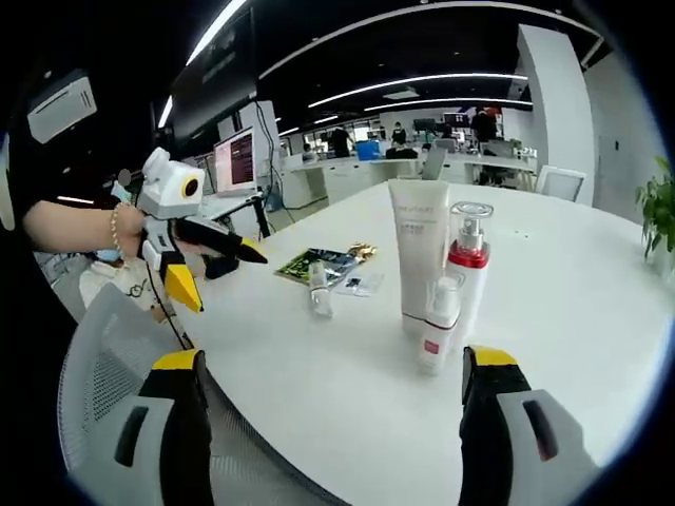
Euclidean distance pixel 468,186 to pixel 285,428 (feet) = 3.7
distance camera to pixel 371,213 (feet) = 2.4
dist pixel 371,213 to pixel 485,115 (feet) = 13.7
nearer of pixel 496,99 and pixel 468,186 = pixel 468,186
straight-line distance pixel 496,99 to pixel 302,136 (feet) = 16.9
distance camera to pixel 285,428 (feet) = 0.6
